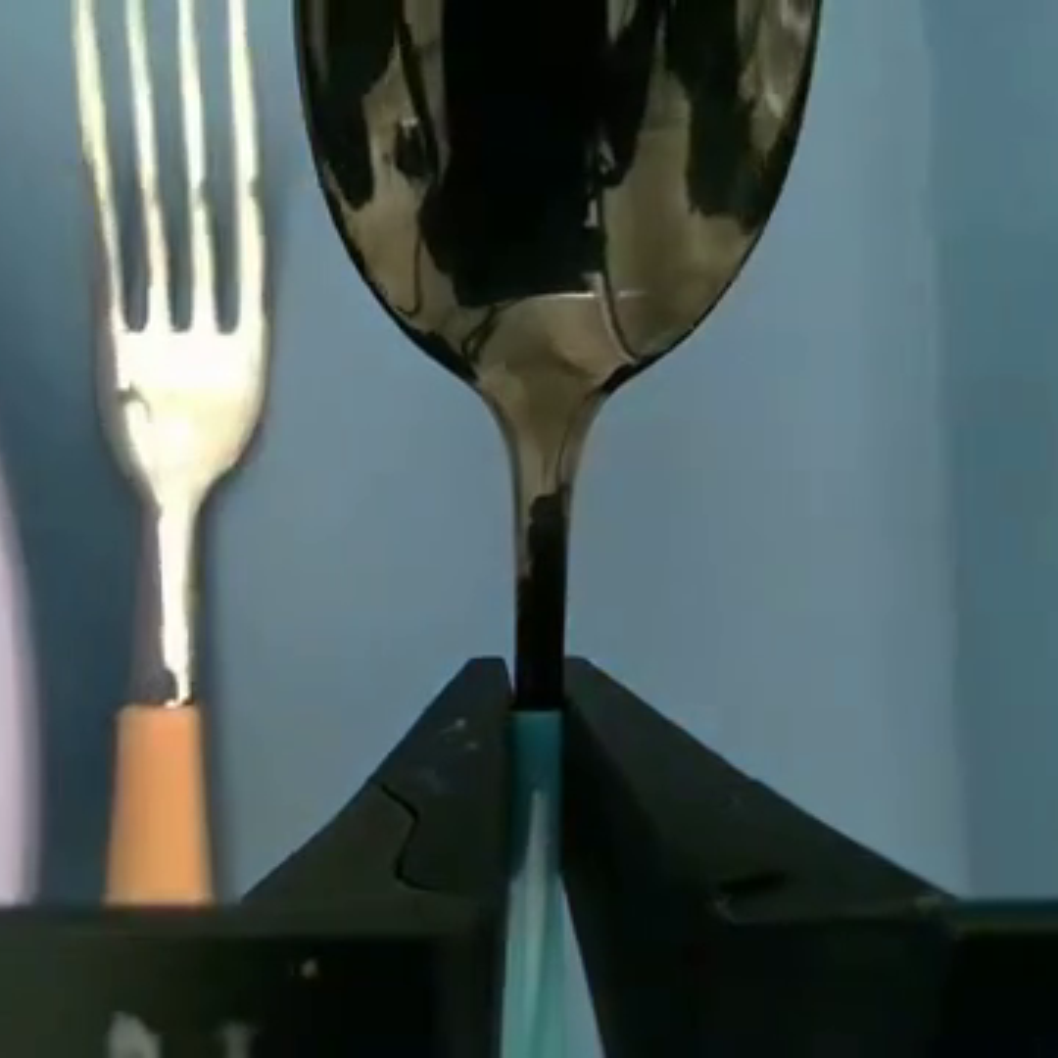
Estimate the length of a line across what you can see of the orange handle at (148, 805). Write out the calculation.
Actual size ≈ 1.2 cm
Edge pixels: (113, 805), (204, 805)
Size in pixels = 204 - 113 = 91 px
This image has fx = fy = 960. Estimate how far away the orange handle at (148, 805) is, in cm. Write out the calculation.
Distance from the camera = focal length · actual size / size in pixels = 960 · 1.2 / 91 = 12.7 cm
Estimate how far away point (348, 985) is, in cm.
3.6
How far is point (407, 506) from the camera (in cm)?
13.6
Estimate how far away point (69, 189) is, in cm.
13.4
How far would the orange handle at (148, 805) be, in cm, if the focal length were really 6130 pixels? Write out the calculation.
Distance from the camera = focal length · actual size / size in pixels = 6130 · 1.2 / 91 = 80.8 cm
